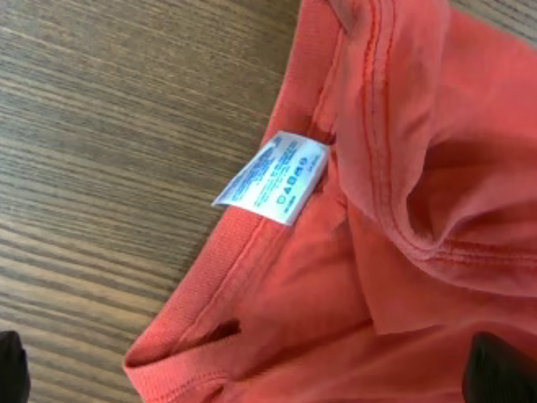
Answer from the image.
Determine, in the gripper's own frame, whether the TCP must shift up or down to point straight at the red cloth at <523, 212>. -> It's down in the gripper's frame.
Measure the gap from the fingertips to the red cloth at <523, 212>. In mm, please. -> Estimated at 147 millimeters.
